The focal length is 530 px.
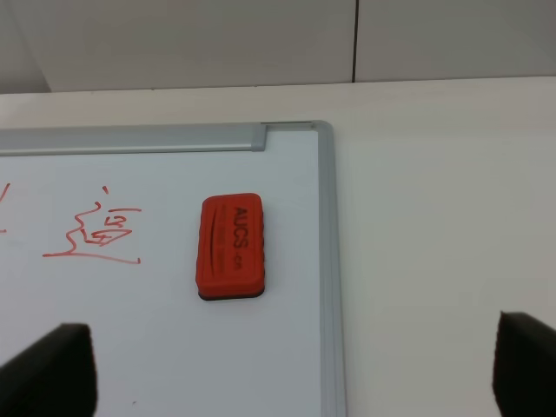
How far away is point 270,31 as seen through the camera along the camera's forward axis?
61.9 centimetres

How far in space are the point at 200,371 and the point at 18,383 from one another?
0.324m

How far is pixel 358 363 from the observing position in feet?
1.315

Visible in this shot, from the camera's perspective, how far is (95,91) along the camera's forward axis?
0.682 m

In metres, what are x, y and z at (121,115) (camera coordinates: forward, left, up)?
(0.642, 0.192, 0.114)

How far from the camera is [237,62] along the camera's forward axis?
0.650 metres

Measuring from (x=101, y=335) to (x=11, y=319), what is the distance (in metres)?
0.083

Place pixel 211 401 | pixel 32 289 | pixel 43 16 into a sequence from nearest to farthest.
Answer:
pixel 211 401 → pixel 32 289 → pixel 43 16

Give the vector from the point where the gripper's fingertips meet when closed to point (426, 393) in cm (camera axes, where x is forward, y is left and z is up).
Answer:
(26.2, -10.2, -10.2)

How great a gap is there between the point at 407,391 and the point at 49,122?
0.506m

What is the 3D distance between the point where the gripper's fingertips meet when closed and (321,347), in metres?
0.299

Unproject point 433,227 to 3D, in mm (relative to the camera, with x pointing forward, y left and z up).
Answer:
(488, -141, -16)

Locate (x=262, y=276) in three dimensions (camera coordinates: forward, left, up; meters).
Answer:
(0.440, 0.015, -0.056)

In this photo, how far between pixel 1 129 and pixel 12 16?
0.433 feet

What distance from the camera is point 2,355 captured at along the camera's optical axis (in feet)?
1.388

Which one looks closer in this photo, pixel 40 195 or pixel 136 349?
pixel 136 349

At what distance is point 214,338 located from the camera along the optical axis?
0.421 m

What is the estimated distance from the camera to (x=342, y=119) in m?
0.608

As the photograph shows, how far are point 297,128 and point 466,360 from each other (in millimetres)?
306

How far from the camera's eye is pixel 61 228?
511 mm

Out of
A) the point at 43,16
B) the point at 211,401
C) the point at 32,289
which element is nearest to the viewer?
the point at 211,401

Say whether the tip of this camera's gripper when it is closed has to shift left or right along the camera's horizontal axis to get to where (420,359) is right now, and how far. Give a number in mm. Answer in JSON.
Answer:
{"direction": "right", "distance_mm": 103}

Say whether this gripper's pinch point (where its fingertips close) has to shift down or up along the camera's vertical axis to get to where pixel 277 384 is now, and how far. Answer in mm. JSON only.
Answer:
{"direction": "down", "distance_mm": 99}

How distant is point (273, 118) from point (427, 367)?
0.335 meters

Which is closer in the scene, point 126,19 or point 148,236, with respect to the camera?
point 148,236

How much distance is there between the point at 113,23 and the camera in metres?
0.618
